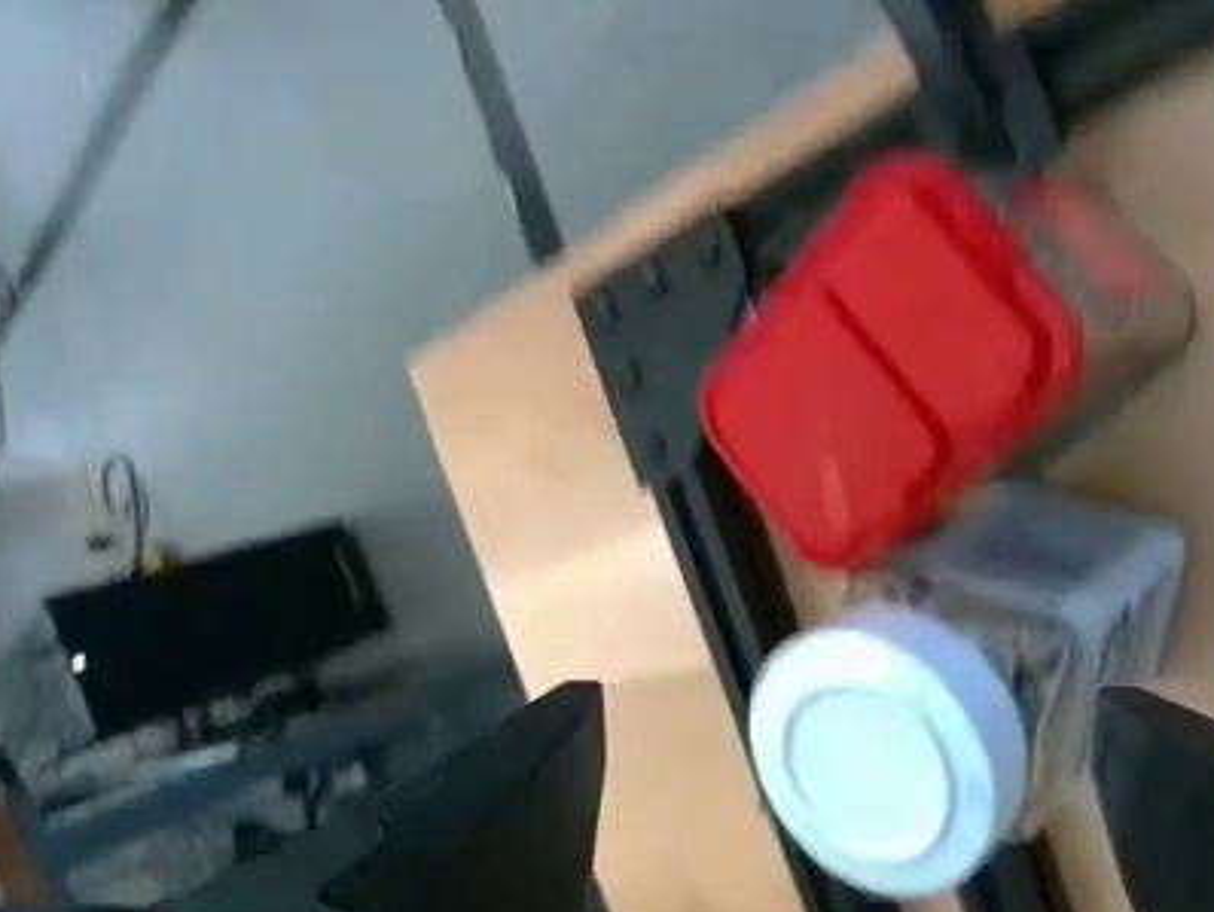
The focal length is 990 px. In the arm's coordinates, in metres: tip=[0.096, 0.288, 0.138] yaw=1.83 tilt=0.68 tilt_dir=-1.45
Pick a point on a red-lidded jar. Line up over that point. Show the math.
Red-lidded jar: pixel (889, 340)
Where the gripper would land: (1043, 596)
Gap right in the image ≈ -0.027 m
Gap up in the image ≈ 0.039 m
Image right, in the arm's axes = (cos(yaw), sin(yaw)) = (cos(1.83), sin(1.83)) = (-0.256, 0.967)
Image up, in the arm's axes = (-sin(yaw), cos(yaw)) = (-0.967, -0.256)
Move = gap right · image right + gap up · image up = -0.027 · (-0.256, 0.967) + 0.039 · (-0.967, -0.256) = (-0.031, -0.036) m
New position = tip + move = (0.096, 0.288) + (-0.031, -0.036) = (0.065, 0.252) m
Length of the move = √((-0.031)² + (-0.036)²) = 0.048 m
Lined up to begin with (within 0.02 m)? 0.048 ≥ 0.02, so no
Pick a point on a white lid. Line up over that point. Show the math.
White lid: pixel (889, 748)
Where the gripper would land: (1043, 596)
Gap right in the image ≈ -0.012 m
Gap up in the image ≈ -0.021 m
Image right, in the arm's axes = (cos(yaw), sin(yaw)) = (cos(1.83), sin(1.83)) = (-0.256, 0.967)
Image up, in the arm's axes = (-sin(yaw), cos(yaw)) = (-0.967, -0.256)
Move = gap right · image right + gap up · image up = -0.012 · (-0.256, 0.967) + (-0.021) · (-0.967, -0.256) = (0.023, -0.006) m
New position = tip + move = (0.096, 0.288) + (0.023, -0.006) = (0.119, 0.282) m
Length of the move = √(0.023² + (-0.006)²) = 0.024 m
Lined up to begin with (within 0.02 m)? 0.024 ≥ 0.02, so no
